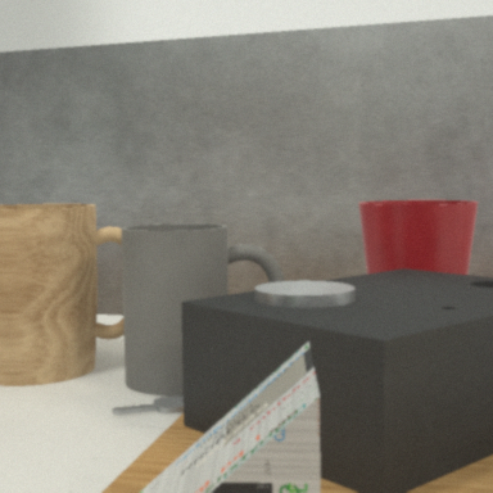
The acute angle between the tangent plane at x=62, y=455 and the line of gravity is 90 degrees.
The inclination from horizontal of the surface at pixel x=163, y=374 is 90 degrees.
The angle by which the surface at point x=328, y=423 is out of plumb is 0 degrees.
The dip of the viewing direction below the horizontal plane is 6 degrees.
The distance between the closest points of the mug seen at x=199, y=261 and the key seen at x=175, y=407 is 1.1 centimetres.
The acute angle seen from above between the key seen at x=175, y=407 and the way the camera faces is 70 degrees.
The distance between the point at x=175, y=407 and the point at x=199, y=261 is 8.7 centimetres.
